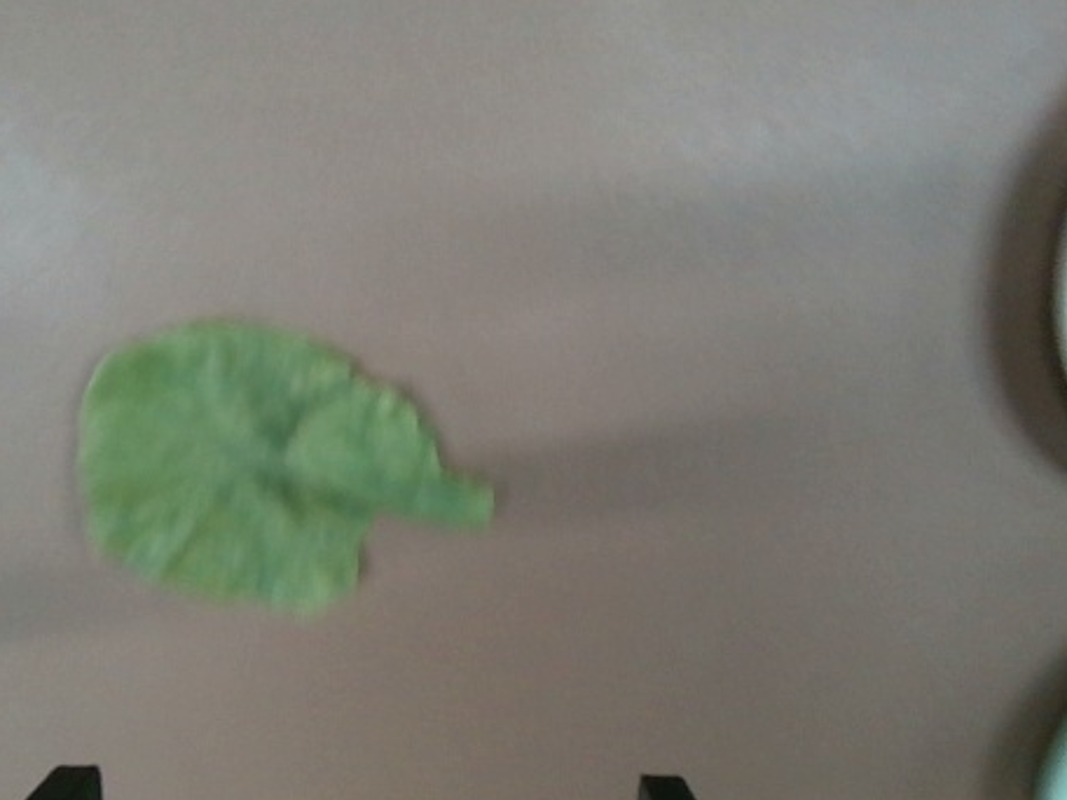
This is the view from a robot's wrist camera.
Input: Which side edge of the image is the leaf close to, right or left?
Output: Left.
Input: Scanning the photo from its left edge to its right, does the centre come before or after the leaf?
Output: After.
